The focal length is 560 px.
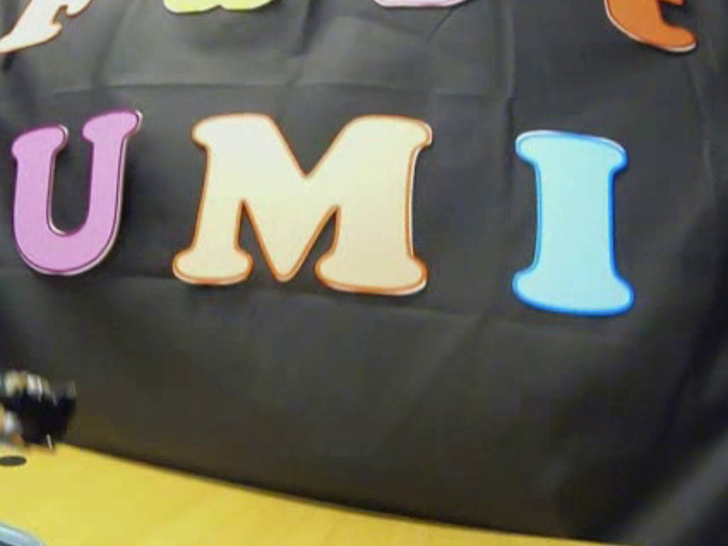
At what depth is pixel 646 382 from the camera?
2.291ft

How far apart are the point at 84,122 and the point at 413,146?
1.890 ft

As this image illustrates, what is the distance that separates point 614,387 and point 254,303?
0.535 metres

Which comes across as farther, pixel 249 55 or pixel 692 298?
pixel 249 55

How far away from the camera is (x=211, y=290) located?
801 mm

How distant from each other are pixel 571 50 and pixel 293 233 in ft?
1.950

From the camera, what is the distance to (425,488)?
2.357 ft

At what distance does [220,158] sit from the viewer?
833 mm

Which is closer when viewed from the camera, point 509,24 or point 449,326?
point 449,326

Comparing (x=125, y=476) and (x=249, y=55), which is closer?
(x=125, y=476)

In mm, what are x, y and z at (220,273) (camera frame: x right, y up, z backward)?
(-212, 5, -800)

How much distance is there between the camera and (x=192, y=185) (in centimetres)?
82.8

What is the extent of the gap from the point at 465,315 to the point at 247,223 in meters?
0.350

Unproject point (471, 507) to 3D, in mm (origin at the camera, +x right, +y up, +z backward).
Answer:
(164, -370, -705)

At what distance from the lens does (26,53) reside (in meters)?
0.948

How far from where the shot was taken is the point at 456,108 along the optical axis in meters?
0.814

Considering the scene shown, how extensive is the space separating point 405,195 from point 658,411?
50.6 cm

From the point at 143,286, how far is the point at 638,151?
808mm

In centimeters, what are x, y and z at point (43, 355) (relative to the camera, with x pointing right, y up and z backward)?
(-55.0, -13.3, -82.2)

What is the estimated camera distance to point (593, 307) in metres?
0.726

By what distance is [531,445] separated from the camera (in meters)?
0.705
